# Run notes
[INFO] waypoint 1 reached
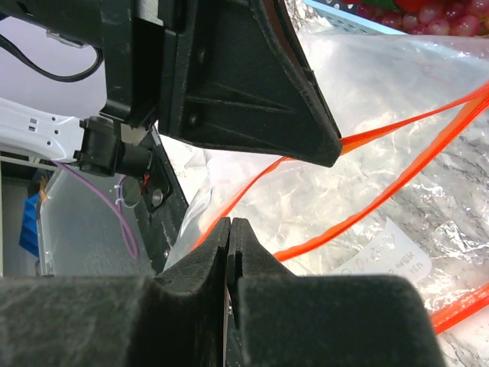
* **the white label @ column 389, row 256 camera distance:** 28.5 cm.
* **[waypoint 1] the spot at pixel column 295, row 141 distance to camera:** 14.3 cm.
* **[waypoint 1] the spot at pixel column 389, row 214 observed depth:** 29.1 cm.
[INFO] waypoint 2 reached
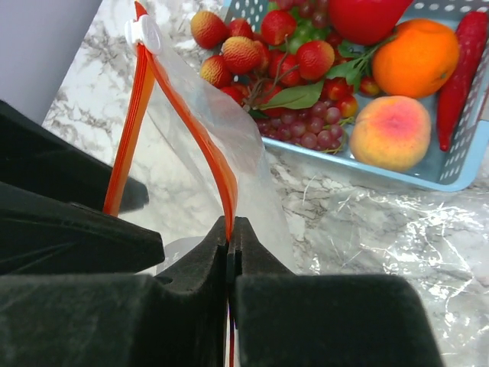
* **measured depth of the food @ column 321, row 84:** 34.0 cm.
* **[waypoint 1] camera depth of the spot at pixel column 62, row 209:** 80.8 cm.
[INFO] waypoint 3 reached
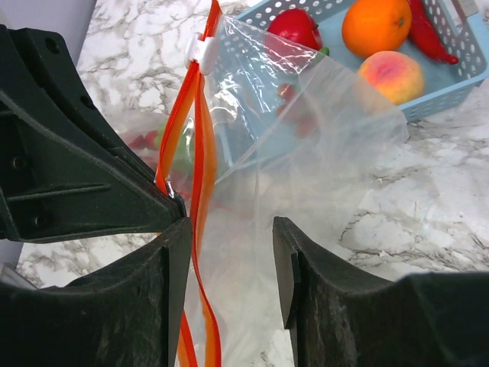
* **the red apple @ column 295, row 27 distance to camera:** 37.8 cm.
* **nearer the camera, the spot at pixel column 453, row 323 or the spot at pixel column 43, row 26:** The spot at pixel column 453, row 323.
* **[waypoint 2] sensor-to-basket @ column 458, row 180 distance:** 24.3 cm.
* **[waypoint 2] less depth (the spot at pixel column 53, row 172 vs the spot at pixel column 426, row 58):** The spot at pixel column 53, row 172.
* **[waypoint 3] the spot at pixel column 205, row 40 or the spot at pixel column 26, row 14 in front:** The spot at pixel column 205, row 40.
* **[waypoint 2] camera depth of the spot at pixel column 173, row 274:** 7.9 cm.
